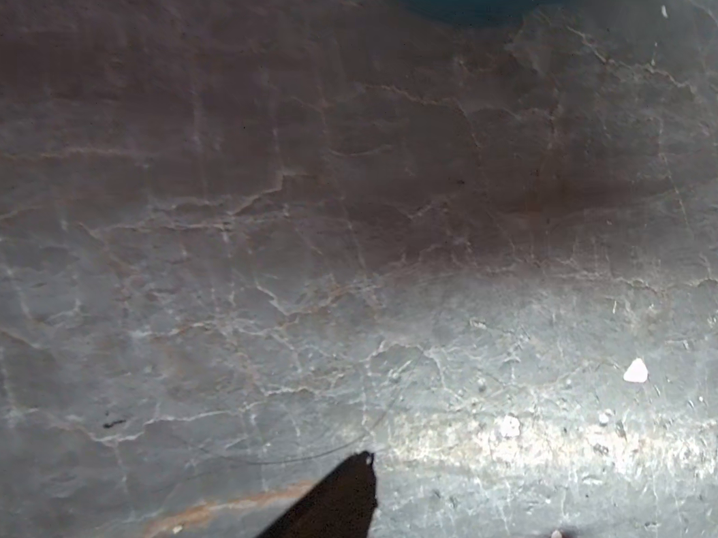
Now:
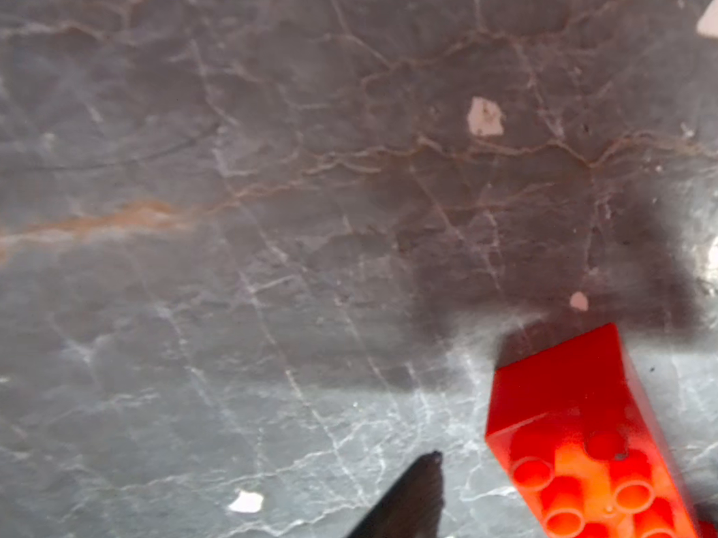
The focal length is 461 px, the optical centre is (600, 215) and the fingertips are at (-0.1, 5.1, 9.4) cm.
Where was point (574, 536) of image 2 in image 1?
out of view
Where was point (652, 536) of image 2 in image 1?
out of view
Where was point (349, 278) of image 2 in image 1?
[415, 526]
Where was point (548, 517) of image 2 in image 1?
out of view
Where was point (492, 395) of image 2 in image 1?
out of view
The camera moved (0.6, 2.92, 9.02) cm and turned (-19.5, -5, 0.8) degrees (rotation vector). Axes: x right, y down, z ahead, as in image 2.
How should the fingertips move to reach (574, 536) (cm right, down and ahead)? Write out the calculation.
In image 1: out of view, so can't triangulate
Depth by eye ≈ 10.0 cm
Right of the camera ≈ -0.6 cm
Down from the camera ≈ 6.5 cm
Offset = (right, down, depth) - fingertips = (-0.6, 6.5, 10.0) - (-0.1, 5.1, 9.4) = (-0.5, 1.4, 0.6) cm
Between the fingers? maybe
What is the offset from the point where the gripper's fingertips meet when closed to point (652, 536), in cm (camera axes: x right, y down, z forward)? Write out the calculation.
In image 1: out of view, so can't triangulate
Depth by eye ≈ 10.8 cm
Right of the camera ≈ 1.2 cm
Down from the camera ≈ 7.1 cm
Offset = (right, down, depth) - fingertips = (1.2, 7.1, 10.8) - (-0.1, 5.1, 9.4) = (1.3, 2.0, 1.4) cm
Between the fingers? no
